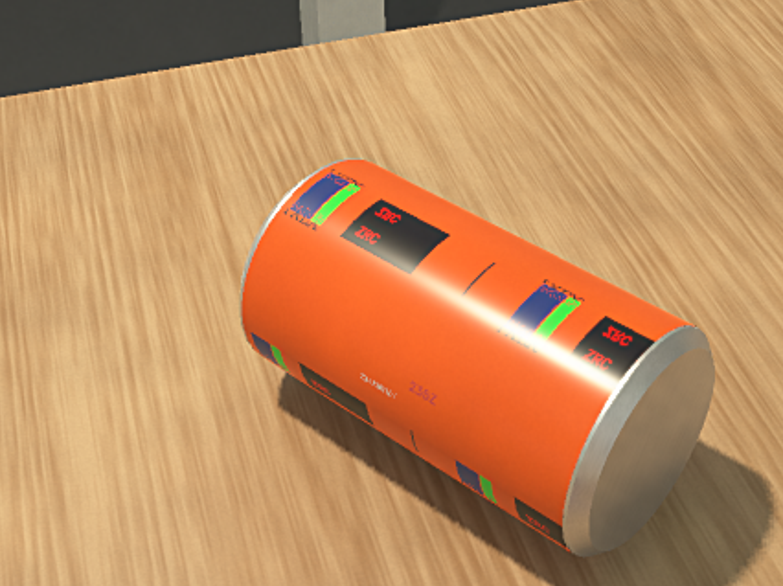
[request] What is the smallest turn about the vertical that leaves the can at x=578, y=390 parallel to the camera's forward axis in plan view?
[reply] 47 degrees.
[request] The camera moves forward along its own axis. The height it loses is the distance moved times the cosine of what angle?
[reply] 48 degrees.
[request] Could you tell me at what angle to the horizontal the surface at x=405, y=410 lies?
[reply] 84 degrees.
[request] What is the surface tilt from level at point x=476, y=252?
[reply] 4 degrees.
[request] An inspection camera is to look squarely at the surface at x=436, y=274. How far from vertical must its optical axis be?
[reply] 18 degrees.
